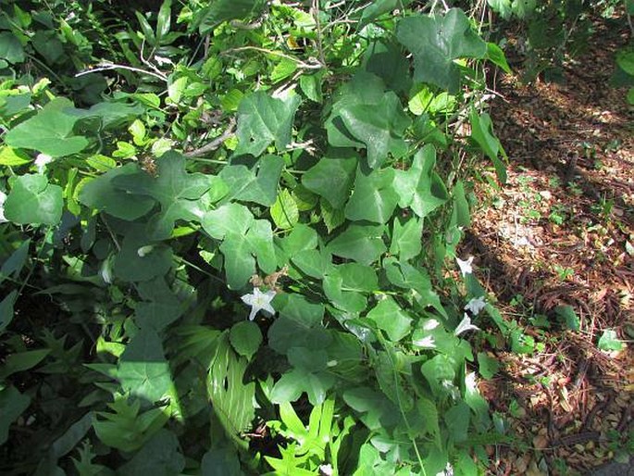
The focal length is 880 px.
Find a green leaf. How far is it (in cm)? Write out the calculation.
Pixel: (230, 392)
Edge pixels: (221, 338), (241, 445)
Apparent size = √((241 - 221)² + (445 - 338)²) = 109 px
Actual size ≈ 15.4 cm
Depth = focal length · actual size / apparent size = 880 · 15.4 / 109 = 124.3 cm
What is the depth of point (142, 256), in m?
1.153
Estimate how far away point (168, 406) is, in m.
1.201
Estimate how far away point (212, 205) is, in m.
1.150
